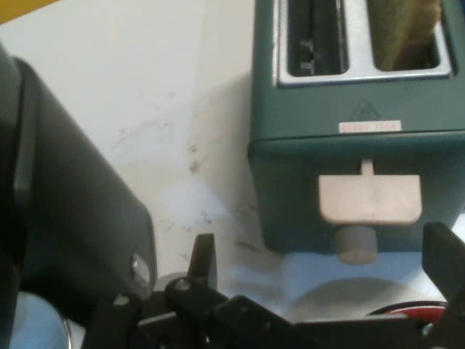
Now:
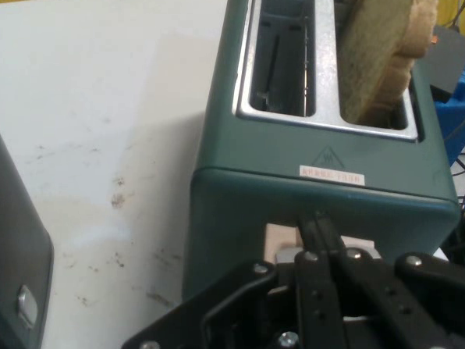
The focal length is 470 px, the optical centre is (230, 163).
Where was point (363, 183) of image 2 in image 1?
[399, 128]
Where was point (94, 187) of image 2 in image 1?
[172, 158]
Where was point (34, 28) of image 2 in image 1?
[91, 19]
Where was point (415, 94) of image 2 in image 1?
[447, 25]
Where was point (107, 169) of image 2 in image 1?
[180, 139]
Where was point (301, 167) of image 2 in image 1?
[340, 124]
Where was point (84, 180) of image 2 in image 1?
[163, 153]
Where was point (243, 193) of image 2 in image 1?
[293, 156]
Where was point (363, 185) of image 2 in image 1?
[400, 130]
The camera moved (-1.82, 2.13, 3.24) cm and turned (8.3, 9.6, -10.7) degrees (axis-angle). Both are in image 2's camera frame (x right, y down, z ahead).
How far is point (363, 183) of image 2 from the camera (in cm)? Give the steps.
Match in image 1: (399, 128)
Lens distortion: small
With the camera's turn undone = (399, 128) rotated by (-8.3, -9.6, 10.7) degrees = (312, 220)
Parallax in x = 312 − 363 = -51 px
Pixels from centre = 312 − 230 = 82 px
Depth = (focal length × move right − pixels from centre × move ahead) ÷ parallax = (470 × (-1.82) − 82 × 3.24) ÷ (-51) = (-855.4 − 265.68) ÷ (-51) = -1121.08 ÷ (-51) = 22.0 cm
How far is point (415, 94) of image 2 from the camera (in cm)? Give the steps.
Match in image 1: (447, 25)
Lens distortion: small
With the camera's turn undone = (447, 25) rotated by (-8.3, -9.6, 10.7) degrees = (367, 134)
Parallax in x = 367 − 415 = -48 px
Pixels from centre = 367 − 230 = 137 px
Depth = (focal length × move right − pixels from centre × move ahead) ÷ parallax = (470 × (-1.82) − 137 × 3.24) ÷ (-48) = (-855.4 − 443.88) ÷ (-48) = -1299.28 ÷ (-48) = 27.1 cm
